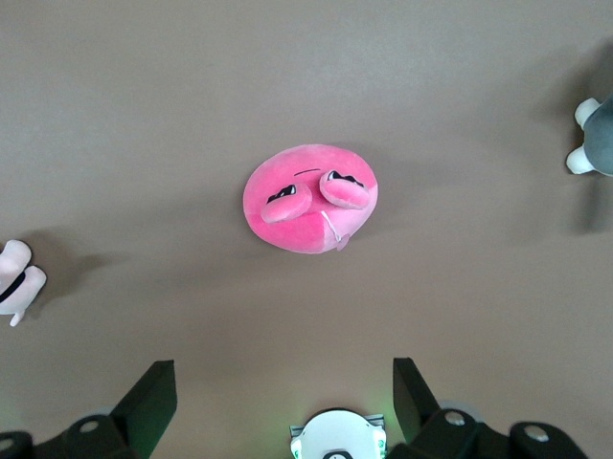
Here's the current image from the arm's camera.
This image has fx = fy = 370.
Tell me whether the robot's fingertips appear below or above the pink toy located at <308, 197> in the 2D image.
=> below
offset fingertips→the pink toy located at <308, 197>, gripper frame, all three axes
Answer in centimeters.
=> 1.3 cm to the right; 6.8 cm up; 24.9 cm forward
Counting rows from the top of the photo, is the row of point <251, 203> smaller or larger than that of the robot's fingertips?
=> smaller
